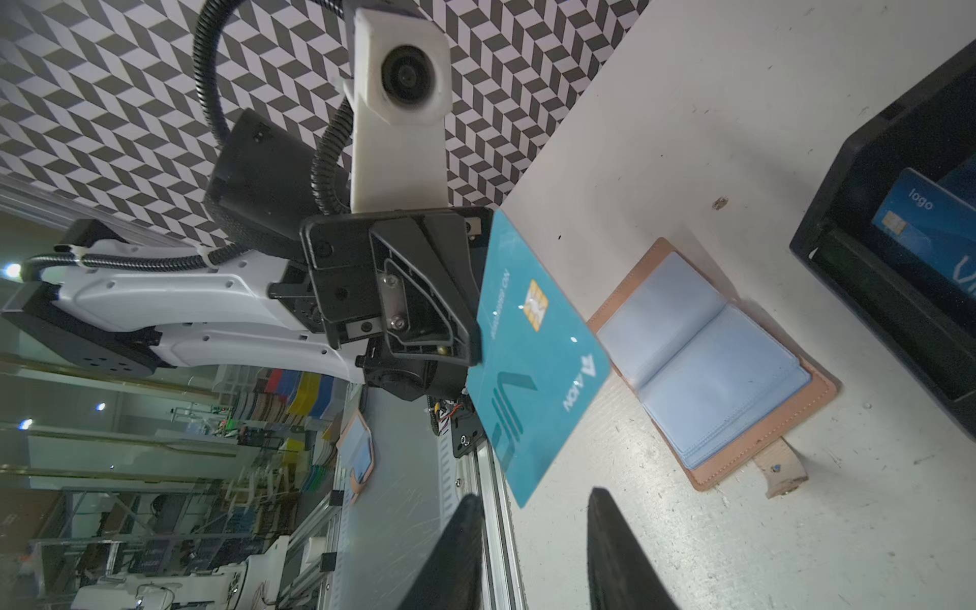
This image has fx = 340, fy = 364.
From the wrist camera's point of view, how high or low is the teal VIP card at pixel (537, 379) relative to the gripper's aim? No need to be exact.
In the gripper's frame, the teal VIP card at pixel (537, 379)'s up/down displacement from the approach line is 0.03 m up.
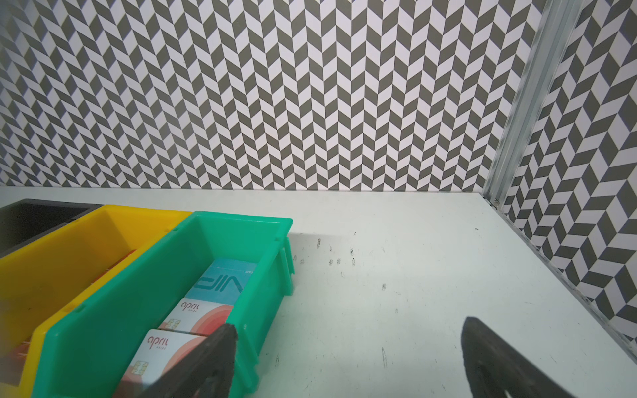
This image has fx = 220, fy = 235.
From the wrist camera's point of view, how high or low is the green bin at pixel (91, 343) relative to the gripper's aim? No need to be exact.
In the gripper's frame, the green bin at pixel (91, 343)'s up/down displacement from the approach line is 0.07 m down.
